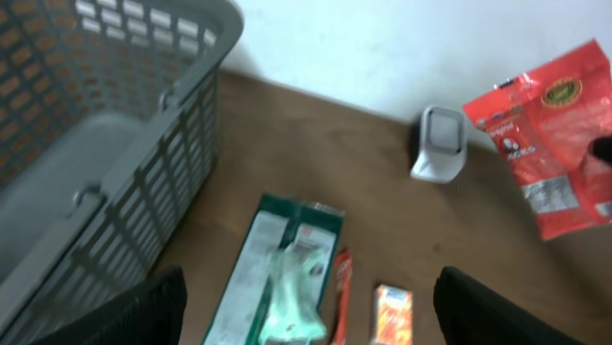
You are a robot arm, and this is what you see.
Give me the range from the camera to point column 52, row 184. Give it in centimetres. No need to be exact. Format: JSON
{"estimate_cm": 46}
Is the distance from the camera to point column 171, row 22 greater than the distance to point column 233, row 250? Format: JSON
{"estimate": false}
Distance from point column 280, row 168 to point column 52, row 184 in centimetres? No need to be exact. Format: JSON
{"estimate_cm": 35}
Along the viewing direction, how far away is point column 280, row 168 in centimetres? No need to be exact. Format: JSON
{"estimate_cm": 57}
